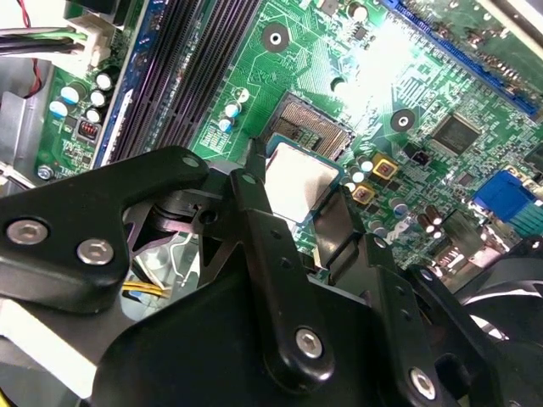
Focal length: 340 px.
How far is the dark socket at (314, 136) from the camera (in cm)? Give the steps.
True size ~ 4.2 cm
Edge pixels: (273, 113), (343, 153)
Size in pixels = sqrt((343 - 273)**2 + (153 - 113)**2) = 81 px
Distance = focal length * true size / size in pixels = 340 * 4.2 / 81 = 17.6 cm
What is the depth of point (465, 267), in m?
0.208
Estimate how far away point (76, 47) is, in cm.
12.5
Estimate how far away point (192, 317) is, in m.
0.064
